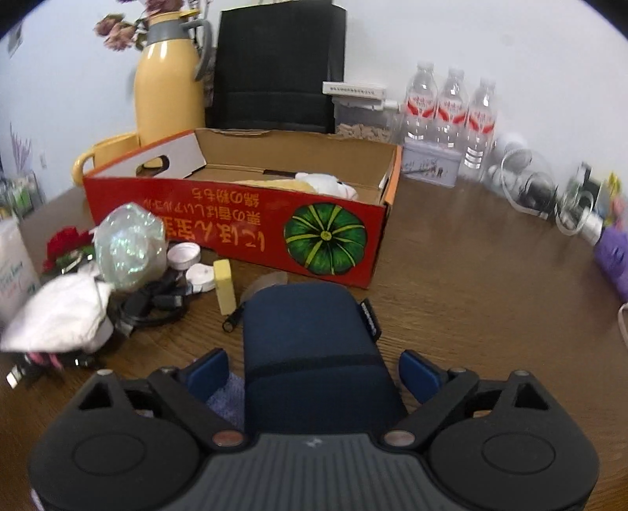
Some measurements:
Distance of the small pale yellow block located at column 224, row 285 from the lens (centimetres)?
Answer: 17.6 cm
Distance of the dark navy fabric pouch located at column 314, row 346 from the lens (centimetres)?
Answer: 13.4 cm
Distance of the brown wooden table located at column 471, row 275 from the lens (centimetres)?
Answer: 24.7 cm
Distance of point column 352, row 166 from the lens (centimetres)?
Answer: 37.6 cm
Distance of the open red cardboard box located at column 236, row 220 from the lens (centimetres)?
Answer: 21.1 cm
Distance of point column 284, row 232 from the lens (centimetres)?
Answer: 20.6 cm
